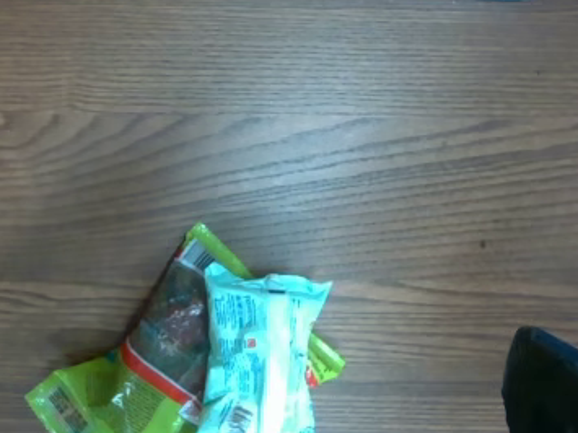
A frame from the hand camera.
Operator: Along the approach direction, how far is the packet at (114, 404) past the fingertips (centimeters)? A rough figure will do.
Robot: 16 centimeters
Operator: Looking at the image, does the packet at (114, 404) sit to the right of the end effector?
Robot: No
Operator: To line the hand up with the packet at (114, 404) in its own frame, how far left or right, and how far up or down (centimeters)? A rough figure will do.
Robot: Left 7 centimeters / down 21 centimeters
